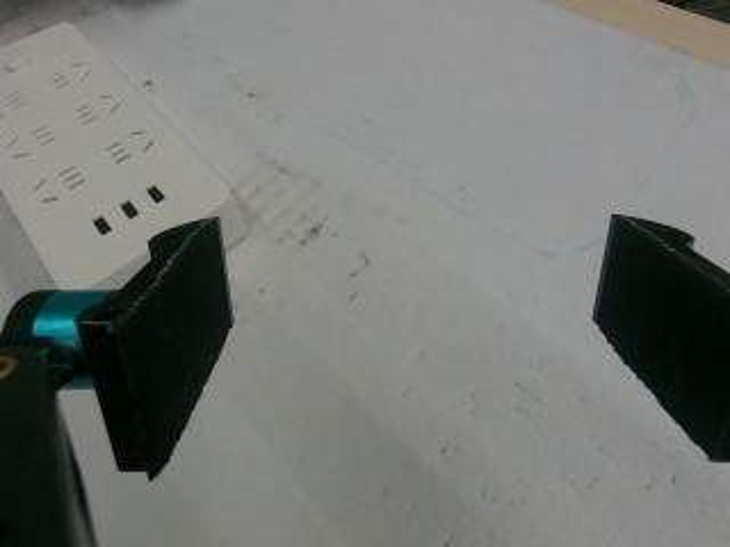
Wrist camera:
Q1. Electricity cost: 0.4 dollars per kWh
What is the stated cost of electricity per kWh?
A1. The stated cost is 0.4 dollars per kWh.

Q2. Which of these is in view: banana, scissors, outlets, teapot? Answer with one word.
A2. Outlets

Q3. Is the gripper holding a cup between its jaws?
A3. No, there is nothing between the jaws.

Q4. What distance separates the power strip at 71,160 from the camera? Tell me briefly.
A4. Depth: 25.7 centimeters.

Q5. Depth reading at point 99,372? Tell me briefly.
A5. Looks like 7.2 centimeters.

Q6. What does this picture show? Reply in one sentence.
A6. A gripper with two dark jaws is held open over a scuffed white surface, with a white power strip at the upper left.

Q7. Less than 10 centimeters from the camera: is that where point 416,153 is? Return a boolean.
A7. false

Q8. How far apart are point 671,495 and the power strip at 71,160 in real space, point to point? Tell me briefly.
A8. Straight line: 30.9 centimeters.

